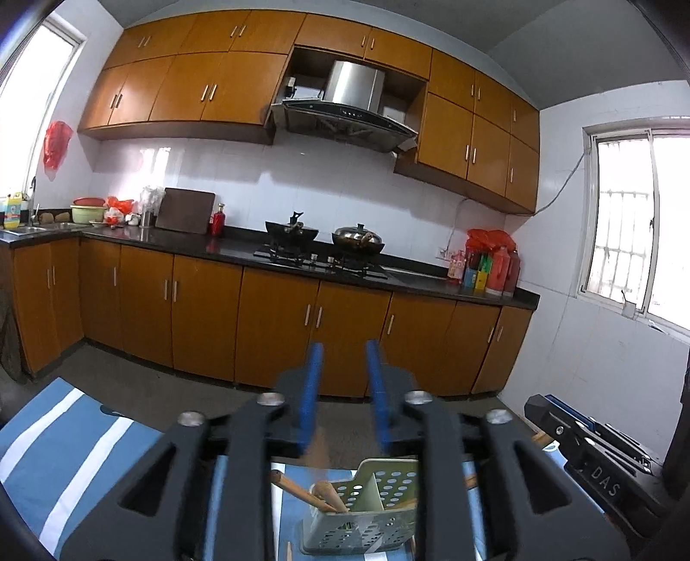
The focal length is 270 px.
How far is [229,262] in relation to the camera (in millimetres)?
1191

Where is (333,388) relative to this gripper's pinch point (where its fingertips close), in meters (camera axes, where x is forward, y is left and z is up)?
(1.307, 0.061, -0.579)

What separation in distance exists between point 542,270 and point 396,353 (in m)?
1.271

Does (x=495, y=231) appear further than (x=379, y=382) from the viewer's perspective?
Yes

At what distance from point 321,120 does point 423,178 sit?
835mm

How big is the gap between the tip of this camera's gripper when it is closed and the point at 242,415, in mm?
70

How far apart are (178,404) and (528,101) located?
10.671 feet

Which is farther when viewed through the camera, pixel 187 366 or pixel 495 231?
pixel 495 231

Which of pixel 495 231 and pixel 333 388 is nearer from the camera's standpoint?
pixel 333 388

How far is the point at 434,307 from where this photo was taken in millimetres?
1428

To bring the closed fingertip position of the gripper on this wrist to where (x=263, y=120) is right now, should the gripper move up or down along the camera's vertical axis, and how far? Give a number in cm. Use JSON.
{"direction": "up", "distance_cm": 92.6}

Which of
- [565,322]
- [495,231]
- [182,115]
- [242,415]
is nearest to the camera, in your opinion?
[242,415]

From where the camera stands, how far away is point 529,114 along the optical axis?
4.894 ft

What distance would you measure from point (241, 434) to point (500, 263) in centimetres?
197.6

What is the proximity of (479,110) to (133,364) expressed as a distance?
282.4cm

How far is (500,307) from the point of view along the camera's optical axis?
4.994 feet

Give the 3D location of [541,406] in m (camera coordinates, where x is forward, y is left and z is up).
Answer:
(0.125, -0.129, -0.083)

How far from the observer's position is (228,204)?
164.5cm

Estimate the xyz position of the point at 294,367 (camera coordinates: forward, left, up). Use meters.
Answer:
(1.364, 0.268, -0.464)

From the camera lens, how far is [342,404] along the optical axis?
1.464 meters

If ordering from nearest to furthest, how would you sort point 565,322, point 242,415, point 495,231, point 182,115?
1. point 242,415
2. point 182,115
3. point 565,322
4. point 495,231

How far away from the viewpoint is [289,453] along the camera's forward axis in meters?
0.063

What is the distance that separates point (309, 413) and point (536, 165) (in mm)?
2386

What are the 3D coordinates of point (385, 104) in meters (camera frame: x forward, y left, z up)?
(1.682, -0.313, 1.327)

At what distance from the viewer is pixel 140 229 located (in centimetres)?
133.9

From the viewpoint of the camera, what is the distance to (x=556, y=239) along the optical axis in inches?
57.33

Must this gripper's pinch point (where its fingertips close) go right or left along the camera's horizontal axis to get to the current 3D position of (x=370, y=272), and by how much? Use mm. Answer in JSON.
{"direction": "right", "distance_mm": 149}
